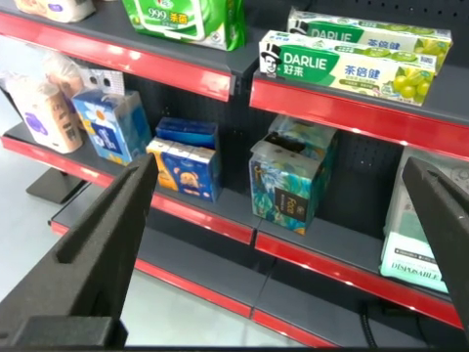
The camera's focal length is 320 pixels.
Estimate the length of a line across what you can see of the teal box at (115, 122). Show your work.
Physical size: about 14.0 cm
Opposite edges: (89, 135), (143, 110)
Size in the image = sqrt((143 - 89)^2 + (135 - 110)^2) = 60 px
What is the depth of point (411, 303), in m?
0.618
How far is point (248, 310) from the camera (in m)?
0.896
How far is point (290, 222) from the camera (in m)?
0.668
